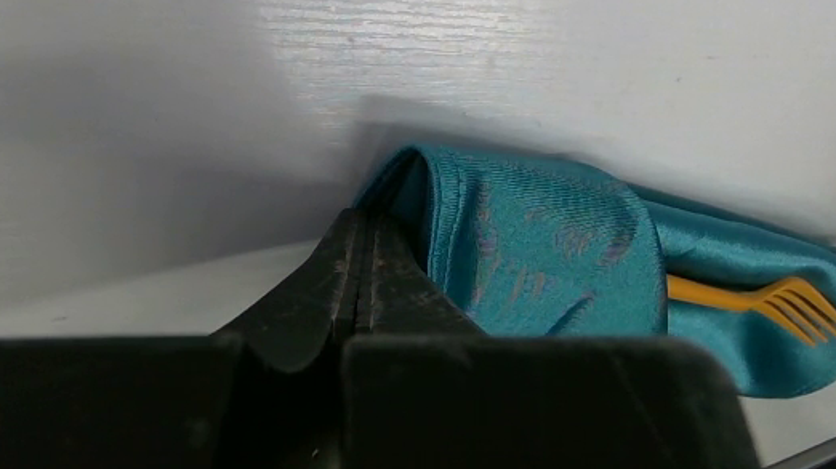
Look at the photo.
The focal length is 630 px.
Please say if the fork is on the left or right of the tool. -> Right.
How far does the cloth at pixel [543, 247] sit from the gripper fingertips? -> 4.4 centimetres.
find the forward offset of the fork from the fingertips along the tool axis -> 1.5 centimetres.
